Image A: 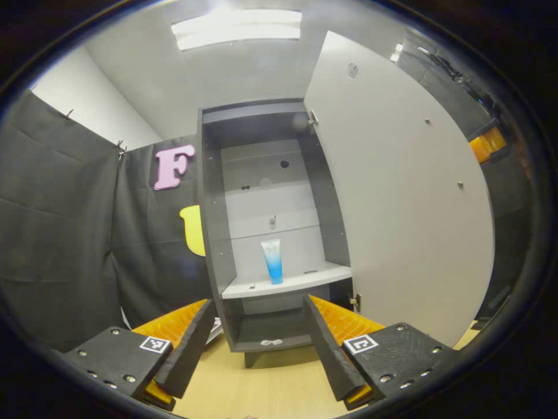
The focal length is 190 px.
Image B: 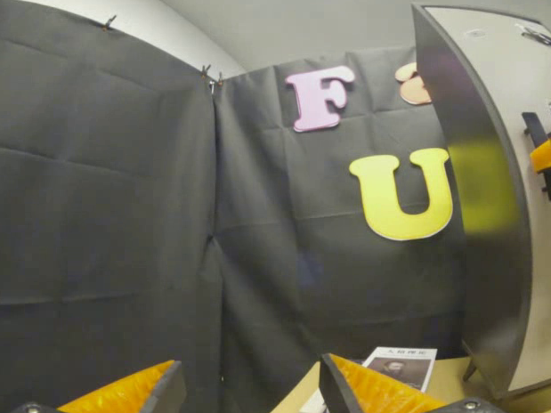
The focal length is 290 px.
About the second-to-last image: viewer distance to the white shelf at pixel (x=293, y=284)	445 millimetres
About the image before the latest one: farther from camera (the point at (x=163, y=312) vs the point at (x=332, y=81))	the point at (x=163, y=312)
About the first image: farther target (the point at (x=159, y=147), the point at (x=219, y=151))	the point at (x=159, y=147)
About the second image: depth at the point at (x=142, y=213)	768 millimetres
